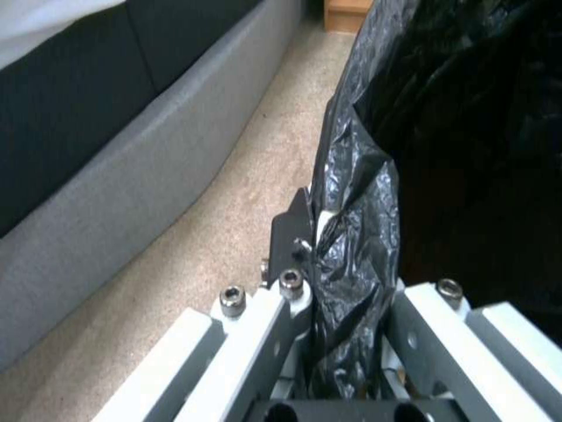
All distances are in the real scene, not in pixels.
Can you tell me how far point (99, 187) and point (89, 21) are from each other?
0.594 ft

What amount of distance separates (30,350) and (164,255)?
24.4 cm

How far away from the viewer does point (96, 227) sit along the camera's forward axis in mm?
479

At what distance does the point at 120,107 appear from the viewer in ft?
1.489

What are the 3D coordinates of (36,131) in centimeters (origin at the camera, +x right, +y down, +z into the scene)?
(-31.5, -7.9, 36.5)

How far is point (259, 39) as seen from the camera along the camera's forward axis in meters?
0.730

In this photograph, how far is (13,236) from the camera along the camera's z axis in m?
0.382

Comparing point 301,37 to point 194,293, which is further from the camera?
point 301,37

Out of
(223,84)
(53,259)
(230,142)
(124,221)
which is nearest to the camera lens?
(53,259)

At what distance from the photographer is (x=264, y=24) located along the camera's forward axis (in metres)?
0.738

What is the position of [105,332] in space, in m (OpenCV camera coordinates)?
(-0.303, 0.155, 0.492)

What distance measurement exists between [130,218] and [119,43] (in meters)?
0.225

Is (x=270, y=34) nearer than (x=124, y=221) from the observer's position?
No

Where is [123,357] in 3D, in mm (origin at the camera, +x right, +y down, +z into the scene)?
(-254, 177, 462)

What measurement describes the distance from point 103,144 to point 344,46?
790 mm

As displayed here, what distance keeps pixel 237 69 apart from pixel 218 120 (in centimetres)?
10.6

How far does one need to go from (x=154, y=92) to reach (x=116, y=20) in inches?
4.18

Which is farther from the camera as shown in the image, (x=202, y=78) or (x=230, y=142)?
(x=230, y=142)

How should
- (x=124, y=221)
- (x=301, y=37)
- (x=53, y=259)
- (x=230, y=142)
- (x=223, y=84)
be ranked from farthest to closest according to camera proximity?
(x=301, y=37)
(x=230, y=142)
(x=223, y=84)
(x=124, y=221)
(x=53, y=259)

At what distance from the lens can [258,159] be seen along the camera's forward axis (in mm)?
695

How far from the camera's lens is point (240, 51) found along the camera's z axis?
655 millimetres

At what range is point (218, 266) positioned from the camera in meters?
0.537

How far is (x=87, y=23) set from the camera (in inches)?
14.92
